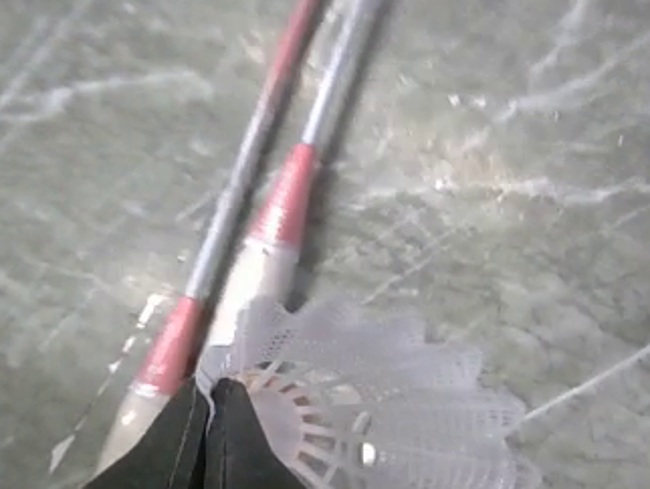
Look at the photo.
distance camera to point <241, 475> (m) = 0.094
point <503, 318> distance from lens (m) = 0.325
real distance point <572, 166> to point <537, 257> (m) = 0.038
